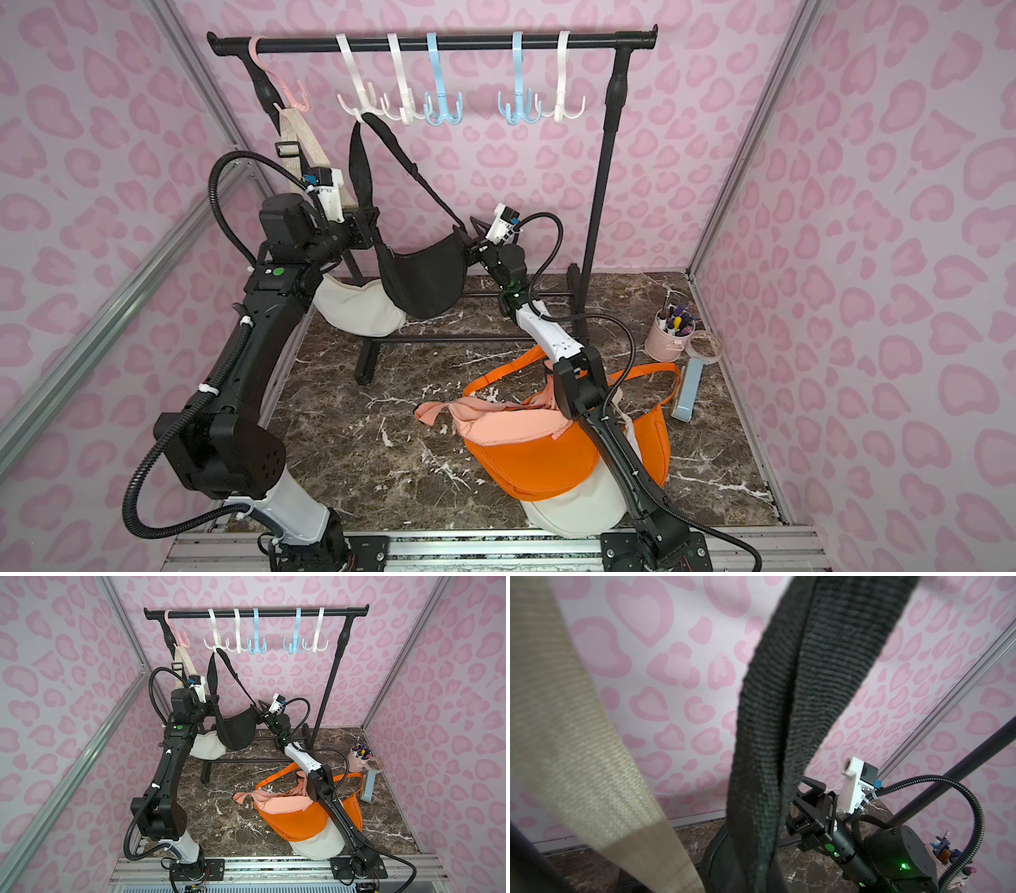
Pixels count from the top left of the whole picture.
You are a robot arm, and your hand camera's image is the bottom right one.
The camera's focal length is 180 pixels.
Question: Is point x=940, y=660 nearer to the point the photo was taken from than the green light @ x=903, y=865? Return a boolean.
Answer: False

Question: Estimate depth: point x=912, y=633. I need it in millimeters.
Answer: 413

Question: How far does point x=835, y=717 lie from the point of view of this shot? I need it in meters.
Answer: 0.060

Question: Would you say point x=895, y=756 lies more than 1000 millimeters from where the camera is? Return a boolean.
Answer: False

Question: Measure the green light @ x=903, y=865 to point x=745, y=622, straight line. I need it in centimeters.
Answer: 39.3

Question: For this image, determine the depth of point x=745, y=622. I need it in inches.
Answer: 11.1

